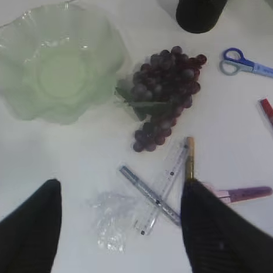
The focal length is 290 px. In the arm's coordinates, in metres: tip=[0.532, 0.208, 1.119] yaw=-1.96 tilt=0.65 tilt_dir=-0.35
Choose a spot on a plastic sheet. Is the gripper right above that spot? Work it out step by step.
Plastic sheet: pixel (115, 219)
Going straight down, the gripper lands at: (124, 204)
Gap right in the picture ≈ -0.013 m
Gap up in the picture ≈ -0.023 m
Picture right, in the arm's axes = (cos(yaw), sin(yaw)) = (cos(-1.96), sin(-1.96)) = (-0.379, -0.925)
Picture up, in the arm's axes = (-sin(yaw), cos(yaw)) = (0.925, -0.379)
Move = gap right · picture right + gap up · picture up = -0.013 · (-0.379, -0.925) + (-0.023) · (0.925, -0.379) = (-0.016, 0.021) m
Goal = tip + move = (0.532, 0.208) + (-0.016, 0.021) = (0.516, 0.229) m
Length of the move = √((-0.016)² + 0.021²) = 0.026 m
Lined up (within 0.02 m)? 0.026 ≥ 0.02, so no
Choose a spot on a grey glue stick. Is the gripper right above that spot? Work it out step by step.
Grey glue stick: pixel (149, 194)
Going straight down, the gripper lands at: (124, 204)
Gap right in the picture ≈ 0.038 m
Gap up in the picture ≈ 0.017 m
Picture right, in the arm's axes = (cos(yaw), sin(yaw)) = (cos(-1.96), sin(-1.96)) = (-0.379, -0.925)
Picture up, in the arm's axes = (-sin(yaw), cos(yaw)) = (0.925, -0.379)
Move = gap right · picture right + gap up · picture up = 0.038 · (-0.379, -0.925) + 0.017 · (0.925, -0.379) = (0.001, -0.042) m
Goal = tip + move = (0.532, 0.208) + (0.001, -0.042) = (0.533, 0.166) m
Length of the move = √(0.001² + (-0.042)²) = 0.042 m
Lined up (within 0.02 m)? 0.042 ≥ 0.02, so no
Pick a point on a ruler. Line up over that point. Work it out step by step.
Ruler: pixel (162, 188)
Going straight down, the gripper lands at: (124, 204)
Gap right in the picture ≈ 0.062 m
Gap up in the picture ≈ 0.025 m
Picture right, in the arm's axes = (cos(yaw), sin(yaw)) = (cos(-1.96), sin(-1.96)) = (-0.379, -0.925)
Picture up, in the arm's axes = (-sin(yaw), cos(yaw)) = (0.925, -0.379)
Move = gap right · picture right + gap up · picture up = 0.062 · (-0.379, -0.925) + 0.025 · (0.925, -0.379) = (0.000, -0.067) m
Goal = tip + move = (0.532, 0.208) + (0.000, -0.067) = (0.532, 0.141) m
Length of the move = √(0.000² + (-0.067)²) = 0.067 m
Lined up already (within 0.02 m)? 0.067 ≥ 0.02, so no
